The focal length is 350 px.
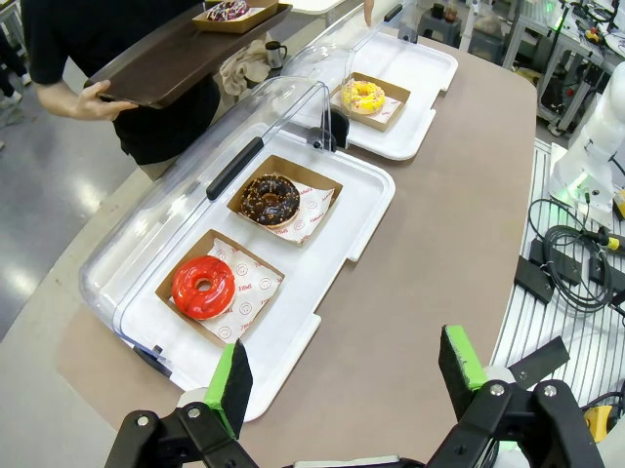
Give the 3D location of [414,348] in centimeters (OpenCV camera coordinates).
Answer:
(16.4, 15.9, 49.4)

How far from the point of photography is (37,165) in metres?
1.725

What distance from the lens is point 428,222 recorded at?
2.096 ft

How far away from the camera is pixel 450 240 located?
2.023 ft

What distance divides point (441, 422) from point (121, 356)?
0.471m

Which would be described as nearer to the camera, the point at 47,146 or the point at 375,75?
the point at 375,75

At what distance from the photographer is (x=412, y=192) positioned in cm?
66.7

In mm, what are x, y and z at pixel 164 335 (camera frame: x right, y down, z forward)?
(-188, 127, 441)

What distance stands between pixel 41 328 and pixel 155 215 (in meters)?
1.091

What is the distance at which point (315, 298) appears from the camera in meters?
0.507

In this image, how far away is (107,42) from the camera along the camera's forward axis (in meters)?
0.539

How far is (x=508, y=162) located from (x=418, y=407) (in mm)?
612

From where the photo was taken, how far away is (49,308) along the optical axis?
1177 mm

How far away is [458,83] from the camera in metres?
0.890

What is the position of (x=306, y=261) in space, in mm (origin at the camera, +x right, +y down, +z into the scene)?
(2, 31, 536)

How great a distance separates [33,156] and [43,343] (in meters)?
1.360

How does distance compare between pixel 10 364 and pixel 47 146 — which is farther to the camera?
pixel 47 146

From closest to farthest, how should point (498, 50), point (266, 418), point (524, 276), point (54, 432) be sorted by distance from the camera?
point (266, 418) → point (524, 276) → point (54, 432) → point (498, 50)

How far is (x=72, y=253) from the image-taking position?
4.371ft

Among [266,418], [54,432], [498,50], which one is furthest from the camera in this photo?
[498,50]

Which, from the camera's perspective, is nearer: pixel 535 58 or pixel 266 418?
pixel 266 418

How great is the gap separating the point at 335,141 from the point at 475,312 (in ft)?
1.293

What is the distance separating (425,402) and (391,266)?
226mm
